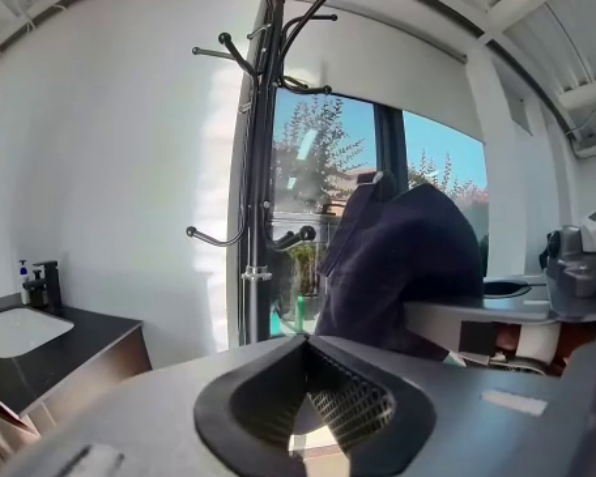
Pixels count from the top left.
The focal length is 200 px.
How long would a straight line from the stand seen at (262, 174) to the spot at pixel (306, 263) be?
Roughly 73.5cm

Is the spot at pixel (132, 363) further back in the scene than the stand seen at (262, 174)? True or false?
True

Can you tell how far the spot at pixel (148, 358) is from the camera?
Roughly 52.1cm

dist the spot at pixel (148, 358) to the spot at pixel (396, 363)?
Roughly 80.4cm

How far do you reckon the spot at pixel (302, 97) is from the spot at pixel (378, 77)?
Roughly 41.7cm

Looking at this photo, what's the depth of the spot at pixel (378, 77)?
Roughly 82.3cm

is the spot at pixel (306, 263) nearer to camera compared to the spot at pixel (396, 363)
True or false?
False

